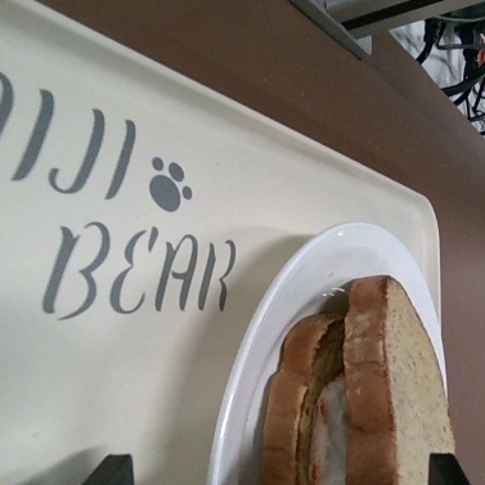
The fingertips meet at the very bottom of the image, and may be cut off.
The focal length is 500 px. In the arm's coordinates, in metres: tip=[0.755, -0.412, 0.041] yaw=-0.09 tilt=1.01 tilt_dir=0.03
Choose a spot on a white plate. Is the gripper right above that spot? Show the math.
White plate: at (349, 251)
Spot straight below the gripper: (232, 453)
Offset right in the picture ≈ 0.079 m
Offset up in the picture ≈ 0.074 m
Picture right, in the arm's axes = (cos(yaw), sin(yaw)) = (cos(-0.09), sin(-0.09)) = (0.996, -0.090)
Picture up, in the arm's axes = (-sin(yaw), cos(yaw)) = (0.090, 0.996)
Move = offset right * picture right + offset up * picture up = 0.079 * (0.996, -0.090) + 0.074 * (0.090, 0.996) = (0.085, 0.067) m
Target = tip + move = (0.755, -0.412) + (0.085, 0.067) = (0.840, -0.345) m
Distance to move = sqrt(0.085^2 + 0.067^2) = 0.108 m
Lined up (within 0.02 m)? 0.108 >= 0.02, so no
